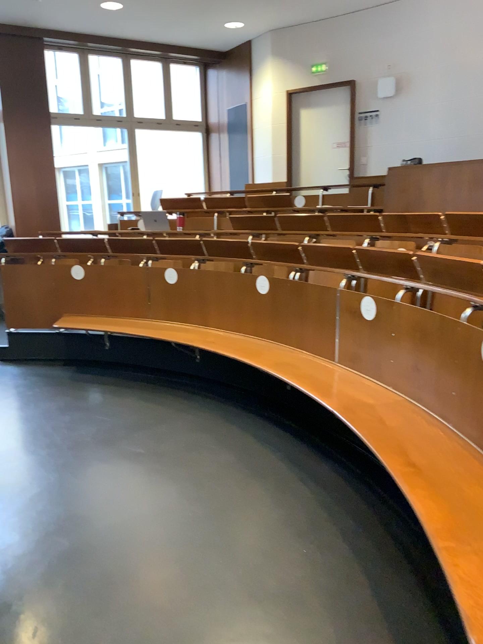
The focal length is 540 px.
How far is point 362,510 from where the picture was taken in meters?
2.69

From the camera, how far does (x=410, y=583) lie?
2164 mm

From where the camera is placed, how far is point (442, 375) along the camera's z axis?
255 centimetres

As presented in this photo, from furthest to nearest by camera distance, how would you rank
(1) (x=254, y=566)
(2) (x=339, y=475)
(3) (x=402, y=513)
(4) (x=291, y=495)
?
(2) (x=339, y=475), (4) (x=291, y=495), (3) (x=402, y=513), (1) (x=254, y=566)

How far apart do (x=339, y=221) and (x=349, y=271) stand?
1476 millimetres

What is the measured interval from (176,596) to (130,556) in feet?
1.14

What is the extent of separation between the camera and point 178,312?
190 inches

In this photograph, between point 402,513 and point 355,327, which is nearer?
point 402,513

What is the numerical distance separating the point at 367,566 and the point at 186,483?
3.71 feet

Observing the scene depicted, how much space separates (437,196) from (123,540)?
373 centimetres

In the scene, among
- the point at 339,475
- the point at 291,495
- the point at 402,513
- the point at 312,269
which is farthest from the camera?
the point at 312,269

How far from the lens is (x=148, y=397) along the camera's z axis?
4371 mm

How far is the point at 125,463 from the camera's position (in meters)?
3.27

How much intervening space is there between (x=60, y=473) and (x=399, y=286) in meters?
2.24

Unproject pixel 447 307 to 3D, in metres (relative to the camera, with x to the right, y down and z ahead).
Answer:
(0.98, -0.04, 2.53)

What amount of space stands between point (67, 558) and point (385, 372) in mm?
1885

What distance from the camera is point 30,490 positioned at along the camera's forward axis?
2.98 meters

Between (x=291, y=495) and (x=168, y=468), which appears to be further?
(x=168, y=468)

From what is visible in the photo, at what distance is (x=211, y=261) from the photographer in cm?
456

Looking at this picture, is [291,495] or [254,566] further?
[291,495]

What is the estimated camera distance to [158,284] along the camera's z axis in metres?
4.93

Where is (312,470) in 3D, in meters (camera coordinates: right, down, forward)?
(0.42, 0.91, 3.12)

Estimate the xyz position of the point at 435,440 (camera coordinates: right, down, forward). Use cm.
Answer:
(86, 56, 238)
